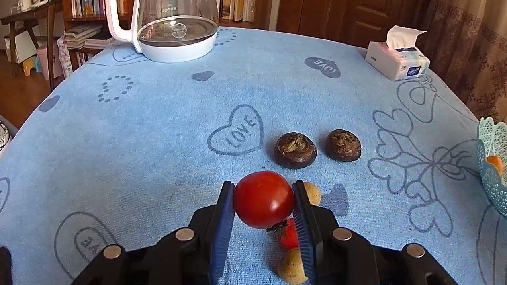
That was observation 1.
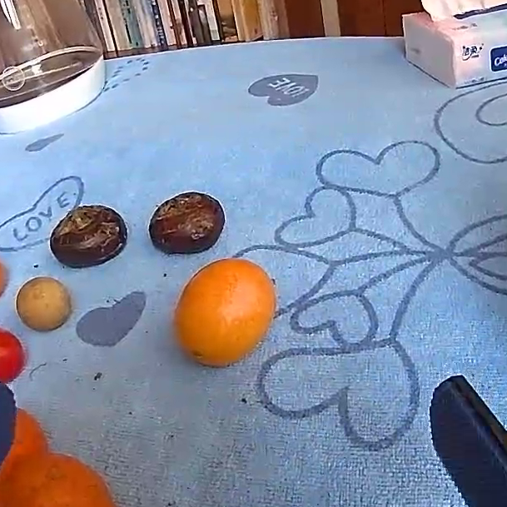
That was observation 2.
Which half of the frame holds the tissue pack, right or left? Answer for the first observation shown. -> Right
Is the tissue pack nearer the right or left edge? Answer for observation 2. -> Right
